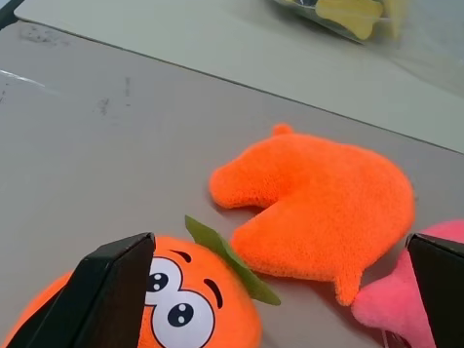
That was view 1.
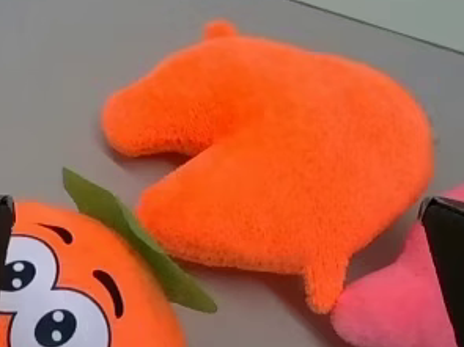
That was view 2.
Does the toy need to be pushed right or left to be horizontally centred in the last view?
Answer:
left
